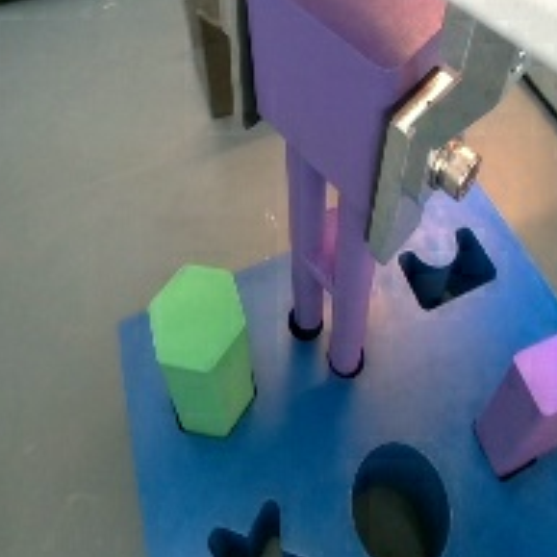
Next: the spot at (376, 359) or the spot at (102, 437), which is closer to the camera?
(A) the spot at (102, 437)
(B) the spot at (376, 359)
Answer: B
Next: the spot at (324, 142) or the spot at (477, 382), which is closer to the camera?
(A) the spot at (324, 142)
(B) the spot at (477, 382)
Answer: A
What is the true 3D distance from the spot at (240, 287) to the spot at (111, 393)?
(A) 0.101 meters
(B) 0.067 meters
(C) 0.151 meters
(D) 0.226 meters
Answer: A
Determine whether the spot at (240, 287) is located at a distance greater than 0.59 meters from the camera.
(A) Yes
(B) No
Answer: B
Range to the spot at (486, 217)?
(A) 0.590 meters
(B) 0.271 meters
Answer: B
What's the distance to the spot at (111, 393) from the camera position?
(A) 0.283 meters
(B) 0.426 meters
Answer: A
